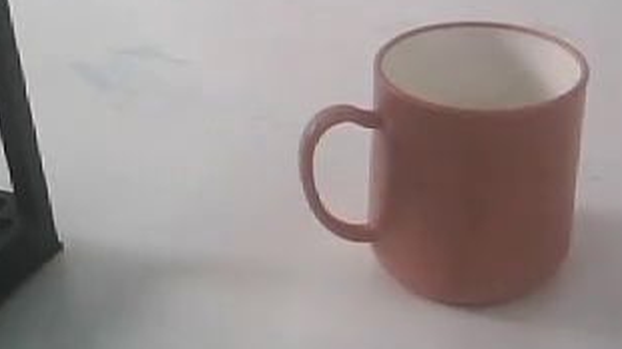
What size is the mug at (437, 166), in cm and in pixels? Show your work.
True size ≈ 11.6 cm
Opposite edges: (423, 296), (454, 23)
Size in the image = √((454 − 423)² + (296 − 23)²) = 275 px
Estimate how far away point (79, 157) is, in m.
0.524
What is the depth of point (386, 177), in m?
0.388
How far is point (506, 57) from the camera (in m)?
0.416
